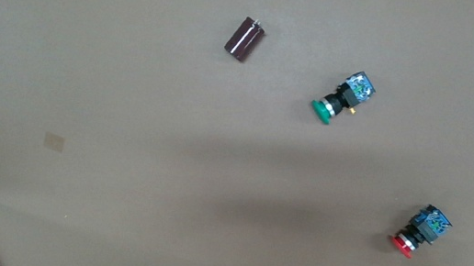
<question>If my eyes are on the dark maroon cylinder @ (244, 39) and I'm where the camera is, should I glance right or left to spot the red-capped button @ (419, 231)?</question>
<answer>Right</answer>
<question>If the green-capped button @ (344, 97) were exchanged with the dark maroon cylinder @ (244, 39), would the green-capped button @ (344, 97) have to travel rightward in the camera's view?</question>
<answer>No</answer>
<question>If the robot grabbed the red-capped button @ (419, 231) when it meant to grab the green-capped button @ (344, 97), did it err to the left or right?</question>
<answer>Right</answer>
